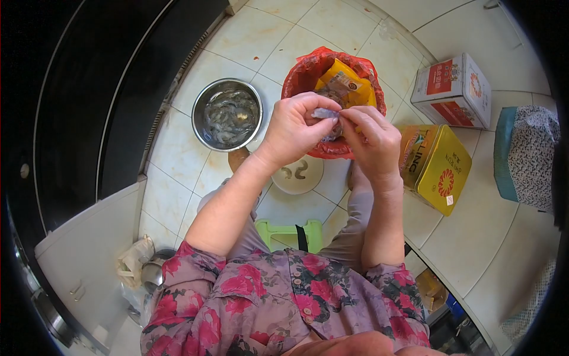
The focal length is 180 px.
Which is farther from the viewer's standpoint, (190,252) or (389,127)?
(190,252)

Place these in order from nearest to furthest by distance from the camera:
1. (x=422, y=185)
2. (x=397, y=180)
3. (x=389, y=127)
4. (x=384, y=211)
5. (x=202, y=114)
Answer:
(x=389, y=127) → (x=397, y=180) → (x=384, y=211) → (x=422, y=185) → (x=202, y=114)

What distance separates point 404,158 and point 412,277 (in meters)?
0.41

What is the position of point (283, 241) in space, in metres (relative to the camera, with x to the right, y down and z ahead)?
(-0.015, 0.270, 0.843)

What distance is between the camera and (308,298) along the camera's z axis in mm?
243

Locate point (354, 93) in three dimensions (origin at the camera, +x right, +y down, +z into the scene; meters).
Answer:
(0.196, -0.264, 0.455)

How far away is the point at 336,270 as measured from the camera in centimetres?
28.9

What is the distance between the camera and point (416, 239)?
1.876 ft

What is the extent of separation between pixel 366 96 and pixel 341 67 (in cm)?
10.5

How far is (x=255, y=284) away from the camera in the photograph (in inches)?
9.47

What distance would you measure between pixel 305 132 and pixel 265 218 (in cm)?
64.6

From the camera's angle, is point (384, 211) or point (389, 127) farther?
point (384, 211)

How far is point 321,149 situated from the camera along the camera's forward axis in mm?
440

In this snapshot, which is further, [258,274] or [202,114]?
[202,114]

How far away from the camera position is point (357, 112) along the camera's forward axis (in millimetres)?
210

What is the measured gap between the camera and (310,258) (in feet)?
1.11

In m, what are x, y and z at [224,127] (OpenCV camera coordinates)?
(-0.249, -0.226, 0.666)

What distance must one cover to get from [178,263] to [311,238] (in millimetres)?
573

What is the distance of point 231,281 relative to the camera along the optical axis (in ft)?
0.72

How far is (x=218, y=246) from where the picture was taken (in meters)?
0.27

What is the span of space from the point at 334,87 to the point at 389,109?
1.156 feet

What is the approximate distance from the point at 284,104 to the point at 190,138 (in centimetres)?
65.5

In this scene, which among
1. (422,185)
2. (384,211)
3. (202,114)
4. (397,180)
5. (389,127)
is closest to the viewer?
(389,127)
